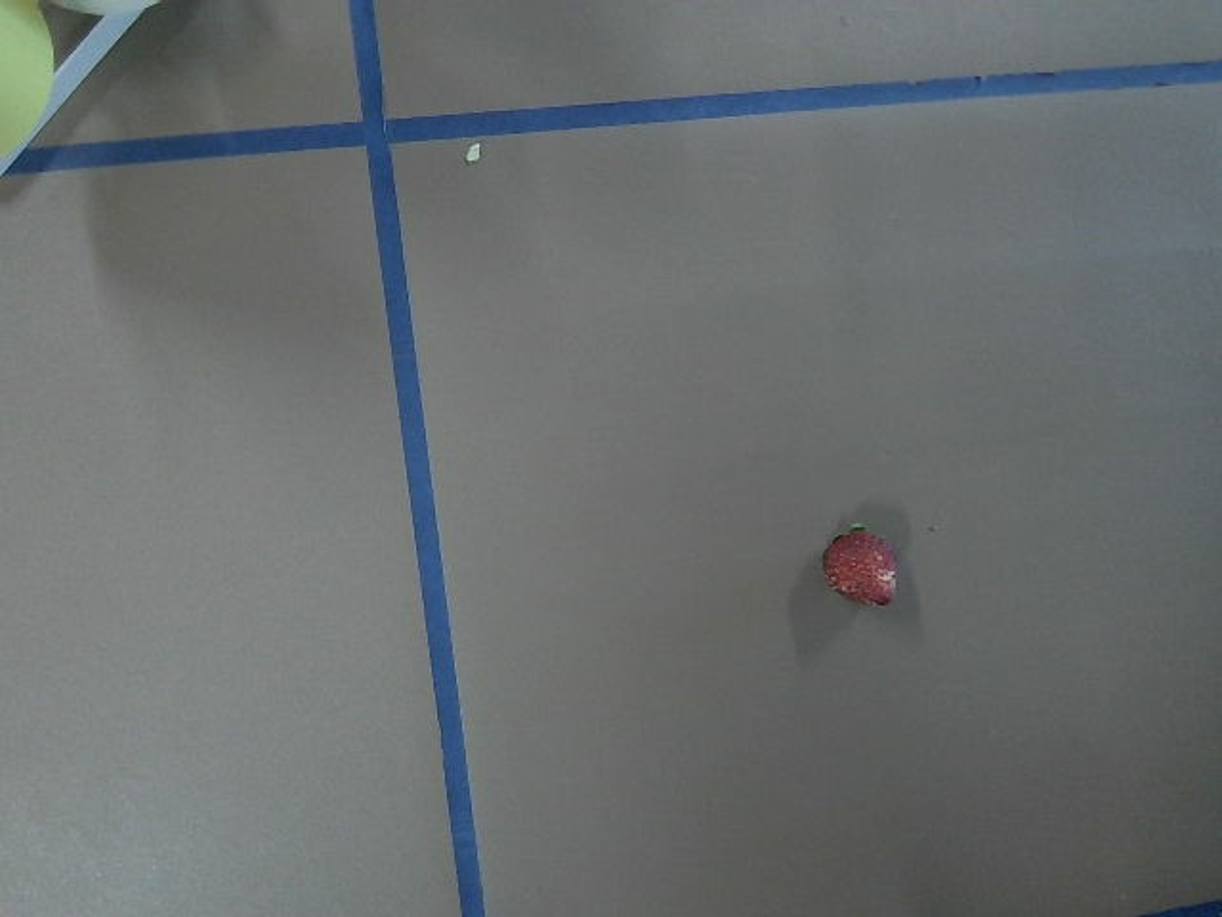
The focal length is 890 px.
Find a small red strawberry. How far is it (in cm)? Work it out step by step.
Pixel: (860, 562)
Edges: (860, 526), (860, 602)
Span in pixels = 602 - 526 = 76 px
True span: about 3.3 cm
Distance = focal length * true span / span in pixels = 890 * 3.3 / 76 = 38.6 cm
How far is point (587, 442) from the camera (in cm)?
38.2
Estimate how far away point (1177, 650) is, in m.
0.418
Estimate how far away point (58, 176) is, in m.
0.353
